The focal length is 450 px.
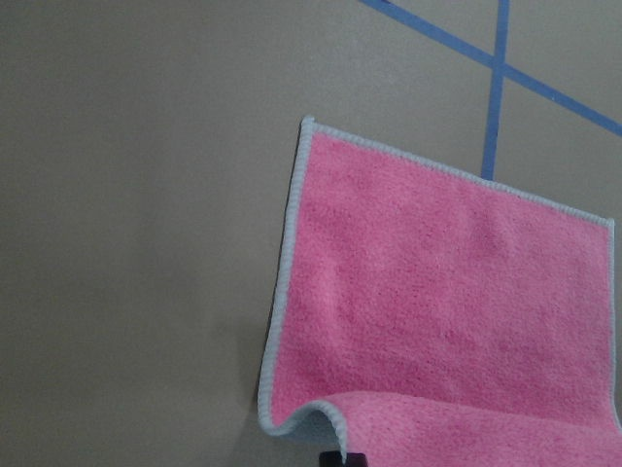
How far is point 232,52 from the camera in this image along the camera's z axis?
0.776 ft

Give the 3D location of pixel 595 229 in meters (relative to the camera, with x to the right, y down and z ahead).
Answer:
(0.204, -0.005, 0.323)

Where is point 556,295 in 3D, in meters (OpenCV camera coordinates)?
(0.162, 0.039, 0.297)

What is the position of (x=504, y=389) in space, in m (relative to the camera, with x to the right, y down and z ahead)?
(0.115, 0.092, 0.268)

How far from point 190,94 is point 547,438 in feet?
0.841

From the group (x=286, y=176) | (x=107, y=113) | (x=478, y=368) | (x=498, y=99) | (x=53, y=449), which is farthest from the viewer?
(x=498, y=99)

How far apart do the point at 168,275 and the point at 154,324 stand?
2.3cm

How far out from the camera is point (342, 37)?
0.867 feet

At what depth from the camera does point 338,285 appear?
0.769 feet

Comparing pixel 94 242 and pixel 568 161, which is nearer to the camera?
pixel 94 242

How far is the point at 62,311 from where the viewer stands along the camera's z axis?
0.191m

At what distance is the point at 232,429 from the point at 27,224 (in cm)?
12.8

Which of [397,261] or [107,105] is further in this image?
[397,261]

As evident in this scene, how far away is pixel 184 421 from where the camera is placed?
20.2cm

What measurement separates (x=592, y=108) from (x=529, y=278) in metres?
0.156

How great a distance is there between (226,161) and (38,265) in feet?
0.314

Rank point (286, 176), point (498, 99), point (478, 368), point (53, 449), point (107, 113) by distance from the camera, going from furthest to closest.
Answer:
point (498, 99) > point (478, 368) > point (286, 176) > point (107, 113) > point (53, 449)

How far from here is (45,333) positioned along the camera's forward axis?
0.188 meters

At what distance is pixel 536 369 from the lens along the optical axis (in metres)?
0.281

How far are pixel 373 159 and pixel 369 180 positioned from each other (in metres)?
0.014

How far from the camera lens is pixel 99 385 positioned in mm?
192

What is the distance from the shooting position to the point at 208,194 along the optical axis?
22.1cm
